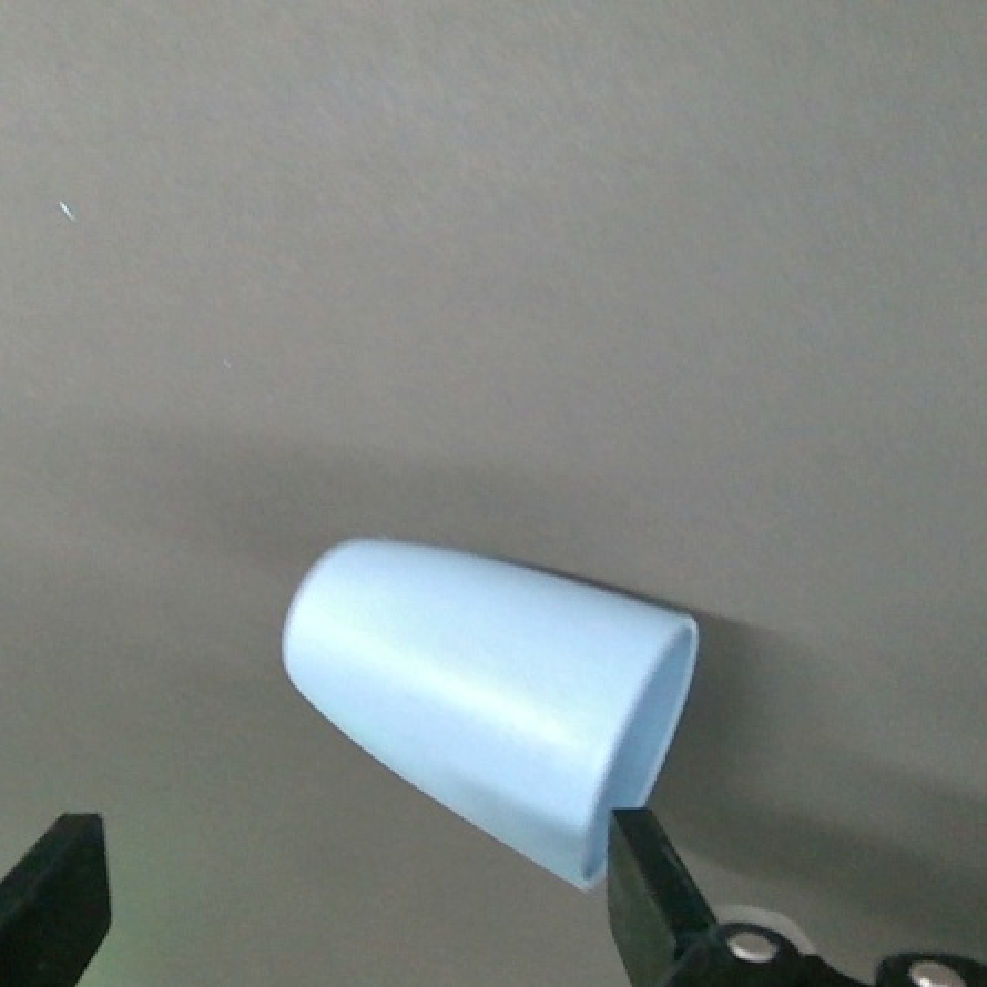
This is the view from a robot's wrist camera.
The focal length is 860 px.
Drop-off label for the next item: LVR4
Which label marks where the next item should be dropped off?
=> LVR4
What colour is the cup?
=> The cup is light blue.
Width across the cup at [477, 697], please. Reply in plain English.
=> It's about 0.070 metres across.
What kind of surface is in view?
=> A plain grey-brown surface
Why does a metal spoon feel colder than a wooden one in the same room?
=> Metal conducts heat away from your hand faster than wood does.
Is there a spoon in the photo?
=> No, there is no spoon in view.
